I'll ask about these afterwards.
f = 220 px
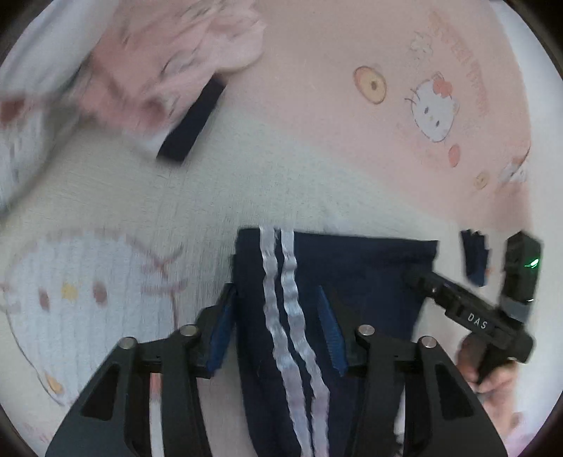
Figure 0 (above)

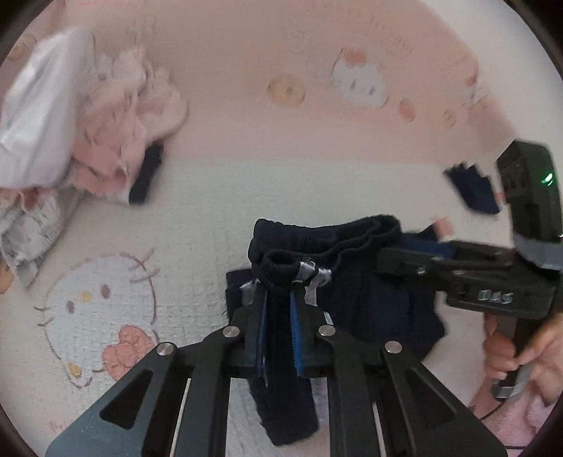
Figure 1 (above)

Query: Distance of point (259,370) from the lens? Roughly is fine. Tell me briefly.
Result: Somewhere near 65 millimeters.
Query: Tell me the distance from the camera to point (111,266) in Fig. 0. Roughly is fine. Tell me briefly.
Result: About 99 millimeters from the camera.
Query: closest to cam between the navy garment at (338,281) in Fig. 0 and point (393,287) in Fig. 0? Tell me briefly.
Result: the navy garment at (338,281) in Fig. 0
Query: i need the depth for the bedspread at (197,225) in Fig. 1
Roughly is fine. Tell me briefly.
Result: Depth: 173 millimeters.
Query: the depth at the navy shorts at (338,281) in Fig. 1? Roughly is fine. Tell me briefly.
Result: About 134 millimeters from the camera.
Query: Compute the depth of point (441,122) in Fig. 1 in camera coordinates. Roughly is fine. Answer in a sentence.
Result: That's 441 millimeters.
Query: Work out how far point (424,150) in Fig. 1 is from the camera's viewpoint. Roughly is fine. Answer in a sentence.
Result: It's about 380 millimeters away.
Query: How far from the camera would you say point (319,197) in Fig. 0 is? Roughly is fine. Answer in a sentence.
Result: Point (319,197) in Fig. 0 sits about 178 millimeters away.
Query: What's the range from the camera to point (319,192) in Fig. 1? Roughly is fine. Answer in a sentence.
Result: I'd estimate 223 millimeters.
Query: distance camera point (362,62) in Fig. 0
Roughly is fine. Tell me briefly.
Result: 238 millimeters, roughly.
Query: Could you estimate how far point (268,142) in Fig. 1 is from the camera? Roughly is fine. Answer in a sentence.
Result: I'd say 252 millimeters.
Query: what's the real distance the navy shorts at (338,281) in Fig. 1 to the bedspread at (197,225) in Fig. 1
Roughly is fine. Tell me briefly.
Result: Around 120 millimeters.
